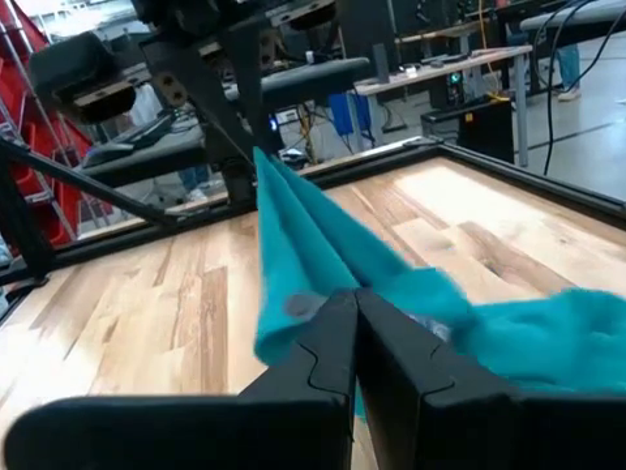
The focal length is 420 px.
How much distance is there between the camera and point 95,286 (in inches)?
24.43

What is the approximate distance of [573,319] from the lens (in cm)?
28.6

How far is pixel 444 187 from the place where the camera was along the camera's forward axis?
0.64 metres

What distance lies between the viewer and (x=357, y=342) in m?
0.08

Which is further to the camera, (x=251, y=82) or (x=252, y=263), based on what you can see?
(x=252, y=263)

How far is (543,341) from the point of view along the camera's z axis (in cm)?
27.1

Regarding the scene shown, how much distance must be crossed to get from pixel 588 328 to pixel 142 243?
67.6 cm

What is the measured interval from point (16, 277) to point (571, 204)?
0.85m

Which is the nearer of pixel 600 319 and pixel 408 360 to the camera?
pixel 408 360

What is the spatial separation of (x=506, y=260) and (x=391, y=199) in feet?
0.83

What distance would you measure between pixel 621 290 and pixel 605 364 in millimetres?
120

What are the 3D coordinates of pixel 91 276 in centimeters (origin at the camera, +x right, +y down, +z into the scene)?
(-34.8, 6.5, 66.4)

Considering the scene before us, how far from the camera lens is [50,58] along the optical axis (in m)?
0.24

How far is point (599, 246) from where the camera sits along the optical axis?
1.322 ft

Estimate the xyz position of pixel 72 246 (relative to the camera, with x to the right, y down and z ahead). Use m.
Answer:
(-0.436, 0.020, 0.765)

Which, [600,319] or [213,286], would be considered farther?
[213,286]

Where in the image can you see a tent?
[295, 222]

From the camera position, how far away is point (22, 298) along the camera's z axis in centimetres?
65.4
